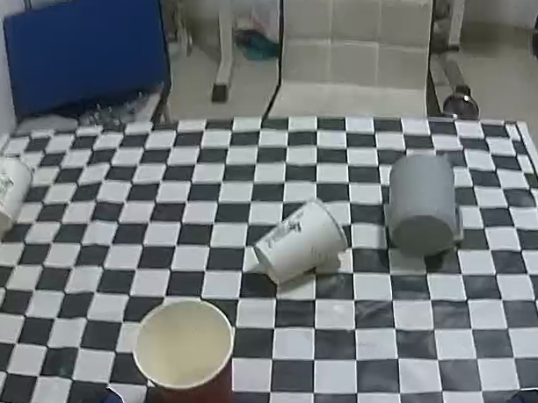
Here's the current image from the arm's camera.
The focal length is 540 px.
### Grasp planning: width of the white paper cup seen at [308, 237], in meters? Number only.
0.066

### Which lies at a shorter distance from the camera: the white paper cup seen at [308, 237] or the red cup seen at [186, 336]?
red cup

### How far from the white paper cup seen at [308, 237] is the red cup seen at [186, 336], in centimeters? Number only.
20.0

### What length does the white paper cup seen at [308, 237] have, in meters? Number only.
0.099

